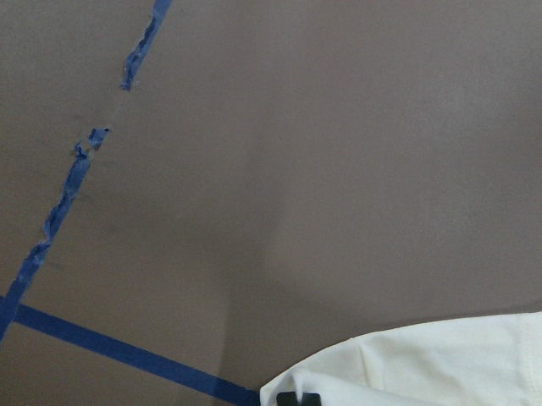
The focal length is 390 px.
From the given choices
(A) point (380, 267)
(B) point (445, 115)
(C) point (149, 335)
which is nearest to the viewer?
(C) point (149, 335)

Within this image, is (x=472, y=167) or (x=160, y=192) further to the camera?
(x=472, y=167)

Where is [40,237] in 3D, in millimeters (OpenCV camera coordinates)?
(-132, 18, 224)

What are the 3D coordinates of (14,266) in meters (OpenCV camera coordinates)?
(-0.144, 0.034, 0.220)

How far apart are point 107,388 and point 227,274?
0.286 ft

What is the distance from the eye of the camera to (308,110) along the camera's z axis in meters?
0.256

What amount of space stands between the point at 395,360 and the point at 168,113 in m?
0.202

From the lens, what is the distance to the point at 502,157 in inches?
10.33

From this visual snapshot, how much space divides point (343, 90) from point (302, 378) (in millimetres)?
178

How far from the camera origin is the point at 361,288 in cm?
23.6

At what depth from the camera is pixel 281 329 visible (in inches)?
8.91

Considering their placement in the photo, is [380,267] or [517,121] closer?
[380,267]

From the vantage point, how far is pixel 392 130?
0.259 m

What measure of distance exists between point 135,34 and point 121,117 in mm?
58

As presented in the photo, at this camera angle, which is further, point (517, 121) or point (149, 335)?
point (517, 121)

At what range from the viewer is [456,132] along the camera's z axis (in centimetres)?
26.3

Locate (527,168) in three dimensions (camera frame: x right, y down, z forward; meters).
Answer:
(0.171, -0.025, 0.262)

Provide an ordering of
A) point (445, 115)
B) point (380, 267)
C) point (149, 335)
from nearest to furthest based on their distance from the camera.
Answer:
point (149, 335) → point (380, 267) → point (445, 115)

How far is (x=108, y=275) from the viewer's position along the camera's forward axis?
0.223m

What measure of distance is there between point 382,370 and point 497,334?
2.92 inches

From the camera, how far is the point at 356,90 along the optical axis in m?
0.262

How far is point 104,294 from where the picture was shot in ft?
0.725

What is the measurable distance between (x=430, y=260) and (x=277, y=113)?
13.3 cm
